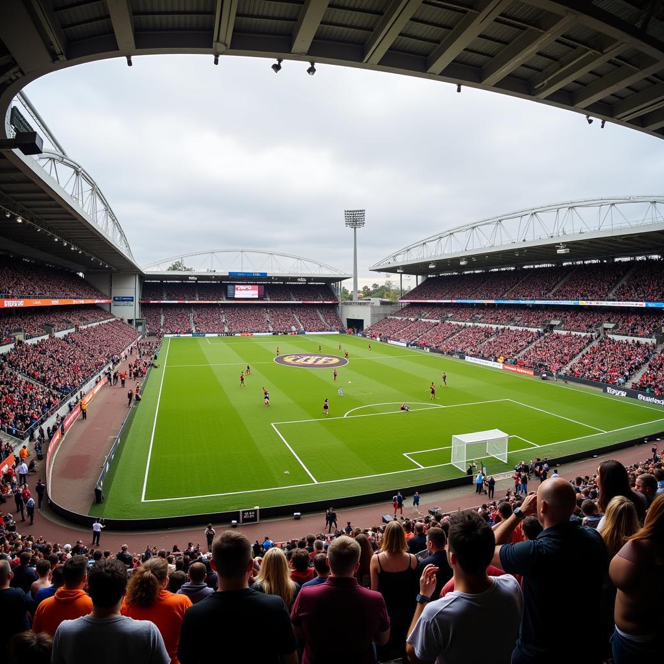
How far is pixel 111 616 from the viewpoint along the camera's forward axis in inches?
112

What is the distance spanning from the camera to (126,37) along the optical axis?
20.7 feet

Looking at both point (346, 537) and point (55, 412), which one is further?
point (55, 412)

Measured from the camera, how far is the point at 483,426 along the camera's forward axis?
2752 centimetres

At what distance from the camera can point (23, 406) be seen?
23.3m

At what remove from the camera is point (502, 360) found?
48.7m

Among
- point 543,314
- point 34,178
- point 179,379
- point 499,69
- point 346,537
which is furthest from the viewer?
point 543,314

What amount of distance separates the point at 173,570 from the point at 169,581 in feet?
2.61

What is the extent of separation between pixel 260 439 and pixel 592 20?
23.2 meters

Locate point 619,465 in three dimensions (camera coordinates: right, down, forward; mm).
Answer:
(2914, 1350, 4418)

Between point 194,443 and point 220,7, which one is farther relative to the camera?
point 194,443

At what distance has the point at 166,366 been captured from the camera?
47.2 meters

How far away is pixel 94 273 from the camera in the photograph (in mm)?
72000

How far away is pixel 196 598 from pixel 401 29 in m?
7.85

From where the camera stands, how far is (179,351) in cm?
5862

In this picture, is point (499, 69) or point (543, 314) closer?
point (499, 69)

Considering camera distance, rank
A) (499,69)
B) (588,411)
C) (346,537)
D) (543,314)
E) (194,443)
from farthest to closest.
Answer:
(543,314) > (588,411) > (194,443) > (499,69) > (346,537)

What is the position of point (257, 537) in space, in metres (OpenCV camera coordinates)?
(-2.65, 7.27, 15.45)

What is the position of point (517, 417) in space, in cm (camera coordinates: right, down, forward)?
(1258, 579, 2962)

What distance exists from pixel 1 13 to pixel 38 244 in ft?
129

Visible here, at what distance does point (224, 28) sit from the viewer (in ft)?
20.0

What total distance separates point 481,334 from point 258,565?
54811 mm

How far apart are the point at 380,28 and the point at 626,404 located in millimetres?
35302
